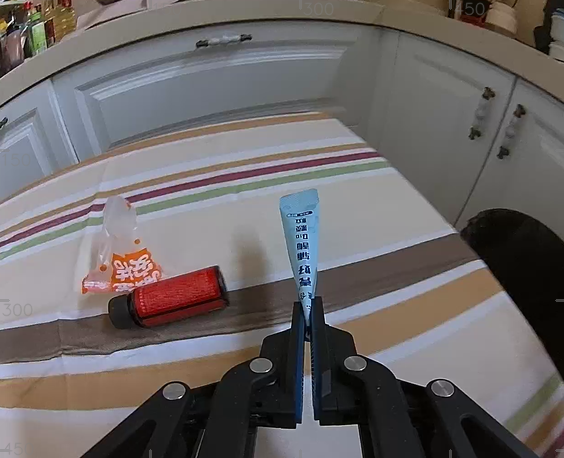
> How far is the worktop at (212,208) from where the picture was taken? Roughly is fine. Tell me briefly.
The camera is 218 mm from the worktop at (212,208).
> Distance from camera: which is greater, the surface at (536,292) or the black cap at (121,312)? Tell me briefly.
The surface at (536,292) is further away.
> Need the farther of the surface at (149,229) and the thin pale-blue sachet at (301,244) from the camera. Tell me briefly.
My answer is the surface at (149,229).
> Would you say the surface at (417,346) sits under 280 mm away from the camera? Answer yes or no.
Yes
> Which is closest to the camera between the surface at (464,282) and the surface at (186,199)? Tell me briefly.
The surface at (464,282) sits closer.
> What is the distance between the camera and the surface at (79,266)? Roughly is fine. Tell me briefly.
177 mm, roughly.
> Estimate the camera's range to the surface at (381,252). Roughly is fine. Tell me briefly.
The depth is 182 mm.
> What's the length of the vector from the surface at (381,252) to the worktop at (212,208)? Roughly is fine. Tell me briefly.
About 133 mm apart.
